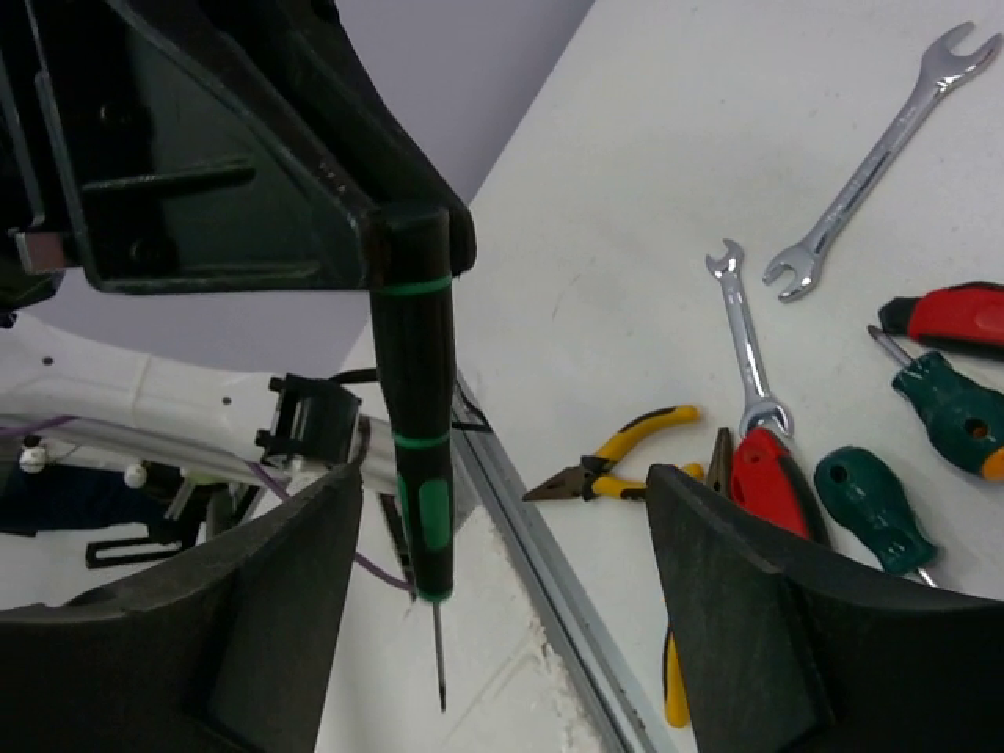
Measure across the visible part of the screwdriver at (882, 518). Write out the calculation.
Physical size ≈ 2.7 cm
Edges: (861, 540), (906, 496)
Apparent size = √((906 - 861)² + (540 - 496)²) = 63 px
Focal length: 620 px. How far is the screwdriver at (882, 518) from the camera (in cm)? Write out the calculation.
Distance from the camera = focal length · physical size / apparent size = 620 · 2.7 / 63 = 26.6 cm
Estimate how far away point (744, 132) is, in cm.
43.1
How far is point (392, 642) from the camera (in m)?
0.552
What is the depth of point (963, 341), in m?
0.273
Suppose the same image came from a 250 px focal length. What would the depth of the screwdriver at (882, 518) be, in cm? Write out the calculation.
Distance from the camera = focal length · physical size / apparent size = 250 · 2.7 / 63 = 10.7 cm
